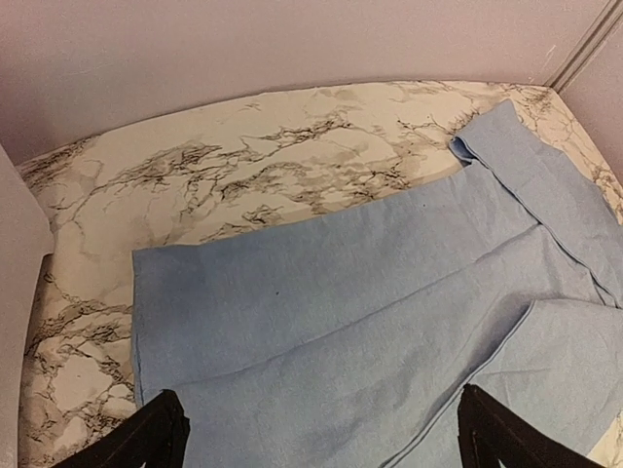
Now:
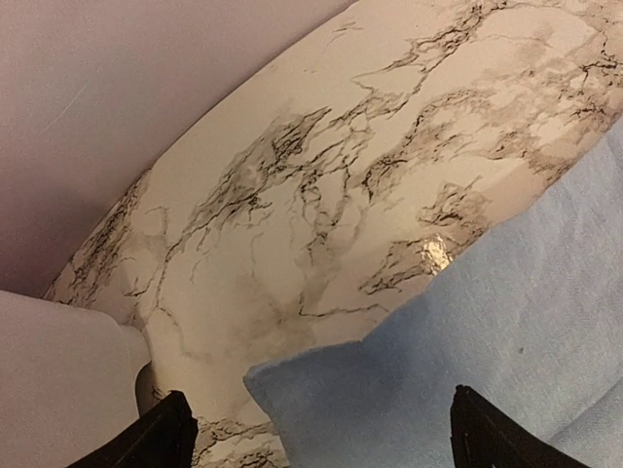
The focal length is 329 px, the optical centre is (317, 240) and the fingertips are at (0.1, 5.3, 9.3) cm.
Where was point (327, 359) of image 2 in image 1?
[177, 253]
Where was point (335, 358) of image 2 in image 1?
[181, 254]
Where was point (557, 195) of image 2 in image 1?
[316, 222]
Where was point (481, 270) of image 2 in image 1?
[264, 243]
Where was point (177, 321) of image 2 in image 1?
[84, 232]
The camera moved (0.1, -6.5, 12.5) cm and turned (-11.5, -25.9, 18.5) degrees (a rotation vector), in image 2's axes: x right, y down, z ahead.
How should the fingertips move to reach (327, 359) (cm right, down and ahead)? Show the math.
Same point in image 1: (177, 253)
Lens distortion: small
Without the rotation = (177, 253) rotated by (11.5, 25.9, -18.5) degrees = (331, 206)
Disparity in y = 206 − 359 = -153 px
Pixels from centre = 206 − 240 = -34 px
Depth = (focal length × move down − pixels from centre × move ahead) / disparity = (329 × (-6.5) − (-34) × 12.5) / (-153) = (-2138.5 − (-425)) / (-153) = -1713.5 / (-153) = 11.2 cm
Right of the camera ≈ 0.4 cm
Down from the camera ≈ 4.2 cm
Offset = (right, down, depth) − fingertips = (0.4, 4.2, 11.2) − (0.1, 5.3, 9.3) = (0.3, -1.1, 1.9) cm
Between the fingers? no
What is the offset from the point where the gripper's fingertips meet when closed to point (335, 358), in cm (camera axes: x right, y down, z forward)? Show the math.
Same point in image 1: (181, 254)
Lens distortion: small
Without the rotation = (181, 254) rotated by (11.5, 25.9, -18.5) degrees = (335, 205)
Disparity in y = 205 − 358 = -153 px
Pixels from centre = 205 − 240 = -35 px
Depth = (focal length × move down − pixels from centre × move ahead) / disparity = (329 × (-6.5) − (-35) × 12.5) / (-153) = (-2138.5 − (-437.5)) / (-153) = -1701 / (-153) = 11.1 cm
Right of the camera = (x − centre x) × depth / focal length = (335 − 317) × 11.1 / 329 = 0.6 cm
Down from the camera = (y − centre y) × depth / focal length = (358 − 240) × 11.1 / 329 = 4.0 cm
Offset = (right, down, depth) − fingertips = (0.6, 4.0, 11.1) − (0.1, 5.3, 9.3) = (0.5, -1.3, 1.8) cm
Between the fingers? no
